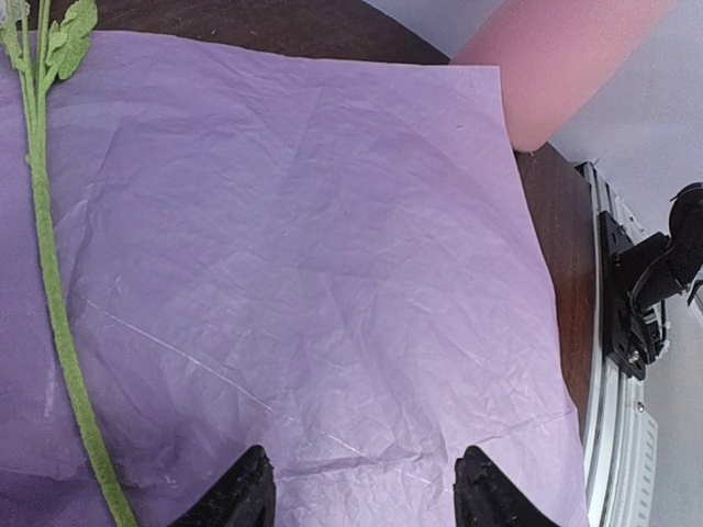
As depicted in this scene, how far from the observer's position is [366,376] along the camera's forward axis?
0.156m

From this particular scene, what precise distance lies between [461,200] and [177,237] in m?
0.166

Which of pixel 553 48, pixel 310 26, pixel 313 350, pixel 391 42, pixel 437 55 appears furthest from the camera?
pixel 437 55

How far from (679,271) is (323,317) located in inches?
12.00

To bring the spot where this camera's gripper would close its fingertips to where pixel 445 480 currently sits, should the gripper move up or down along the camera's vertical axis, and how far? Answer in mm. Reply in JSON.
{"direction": "down", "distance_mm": 41}

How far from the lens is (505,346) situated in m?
0.188

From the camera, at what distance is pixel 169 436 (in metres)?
0.113

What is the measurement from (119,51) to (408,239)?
22.5 cm

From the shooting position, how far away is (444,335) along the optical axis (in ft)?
0.584

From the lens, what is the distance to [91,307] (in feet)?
0.389

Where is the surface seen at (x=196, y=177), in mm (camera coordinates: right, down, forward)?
(-80, -47, 164)

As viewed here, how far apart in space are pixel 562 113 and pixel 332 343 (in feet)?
0.935

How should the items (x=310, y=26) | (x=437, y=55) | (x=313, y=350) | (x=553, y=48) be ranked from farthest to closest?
(x=437, y=55)
(x=310, y=26)
(x=553, y=48)
(x=313, y=350)

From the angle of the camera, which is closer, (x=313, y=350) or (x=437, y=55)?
(x=313, y=350)

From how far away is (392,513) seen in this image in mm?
134

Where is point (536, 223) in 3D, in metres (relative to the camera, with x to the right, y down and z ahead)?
(0.148, -0.043, 0.286)

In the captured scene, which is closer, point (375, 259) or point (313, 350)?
point (313, 350)

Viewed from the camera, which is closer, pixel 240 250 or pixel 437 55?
pixel 240 250

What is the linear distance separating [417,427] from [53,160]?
21.7cm

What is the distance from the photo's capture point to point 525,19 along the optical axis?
0.223 m

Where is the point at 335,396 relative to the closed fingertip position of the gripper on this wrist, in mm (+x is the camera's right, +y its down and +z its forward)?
(-12, -2, 54)

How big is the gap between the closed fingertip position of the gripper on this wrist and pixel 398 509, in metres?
0.065

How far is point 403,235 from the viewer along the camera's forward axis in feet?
0.644

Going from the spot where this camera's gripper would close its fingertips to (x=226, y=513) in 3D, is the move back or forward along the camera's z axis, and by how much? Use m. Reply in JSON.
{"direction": "back", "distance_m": 0.032}

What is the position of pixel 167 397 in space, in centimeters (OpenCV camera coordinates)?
(-7.1, 4.6, 11.9)

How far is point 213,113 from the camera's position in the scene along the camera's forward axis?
0.186m

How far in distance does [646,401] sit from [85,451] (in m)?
0.406
